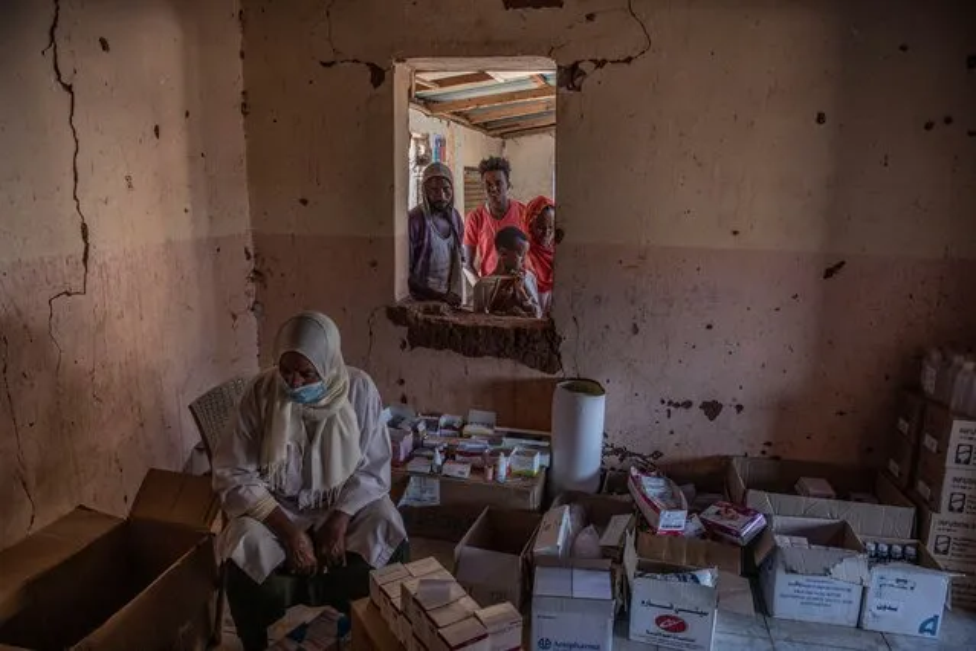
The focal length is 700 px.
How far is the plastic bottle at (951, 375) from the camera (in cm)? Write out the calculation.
Edges: (956, 353), (948, 405)
True size: about 18.6 cm
Size in pixels = sqrt((956 - 948)^2 + (405 - 353)^2) = 53 px
Depth = focal length * true size / size in pixels = 700 * 18.6 / 53 = 245.7 cm
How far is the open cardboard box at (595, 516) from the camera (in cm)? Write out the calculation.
Edges: (552, 506), (635, 506)
True size: about 32.8 cm
Size in pixels = 635 - 552 = 83 px
Depth = focal length * true size / size in pixels = 700 * 32.8 / 83 = 276.6 cm
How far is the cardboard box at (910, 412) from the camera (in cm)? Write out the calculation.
Edges: (916, 392), (909, 440)
True size: about 18.4 cm
Size in pixels = sqrt((916 - 909)^2 + (440 - 392)^2) = 49 px
Depth = focal length * true size / size in pixels = 700 * 18.4 / 49 = 262.9 cm
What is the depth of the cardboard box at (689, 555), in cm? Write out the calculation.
Edges: (636, 544), (742, 559)
True size: about 36.3 cm
Size in pixels = sqrt((742 - 636)^2 + (559 - 544)^2) = 107 px
Depth = focal length * true size / size in pixels = 700 * 36.3 / 107 = 237.5 cm
